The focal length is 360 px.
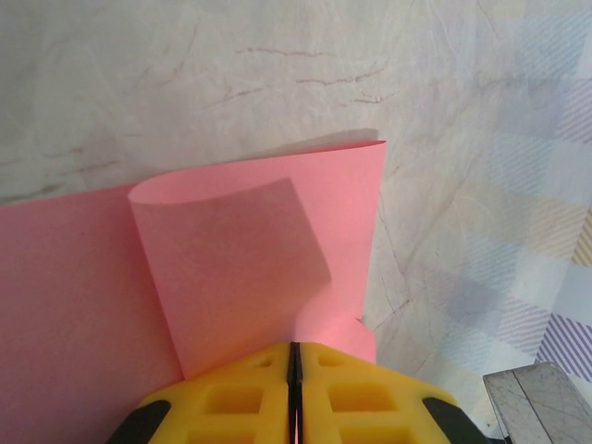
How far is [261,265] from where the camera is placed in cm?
7.6

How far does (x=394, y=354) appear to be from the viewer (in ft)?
0.472

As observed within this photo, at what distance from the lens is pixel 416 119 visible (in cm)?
10.5

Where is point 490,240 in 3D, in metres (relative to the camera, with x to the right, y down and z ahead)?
(0.107, 0.010, 0.194)

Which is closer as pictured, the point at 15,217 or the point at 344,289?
the point at 15,217

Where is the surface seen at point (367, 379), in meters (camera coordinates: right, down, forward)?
(0.015, 0.030, 0.069)

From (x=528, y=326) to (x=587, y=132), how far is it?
208mm

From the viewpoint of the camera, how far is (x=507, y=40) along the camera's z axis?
0.439 feet

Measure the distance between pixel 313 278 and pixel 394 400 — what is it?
35mm

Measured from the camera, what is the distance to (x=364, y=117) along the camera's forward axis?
8.8cm

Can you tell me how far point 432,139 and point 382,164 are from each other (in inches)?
1.17

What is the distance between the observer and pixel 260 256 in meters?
0.075

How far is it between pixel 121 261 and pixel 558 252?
45.5cm

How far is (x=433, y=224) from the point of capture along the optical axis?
0.439 feet

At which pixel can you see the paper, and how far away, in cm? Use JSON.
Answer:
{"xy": [232, 260], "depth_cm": 7.1}

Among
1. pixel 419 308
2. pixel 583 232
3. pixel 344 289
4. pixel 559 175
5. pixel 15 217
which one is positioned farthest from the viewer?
pixel 583 232

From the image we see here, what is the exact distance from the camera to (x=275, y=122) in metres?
0.069

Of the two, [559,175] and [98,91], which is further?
[559,175]
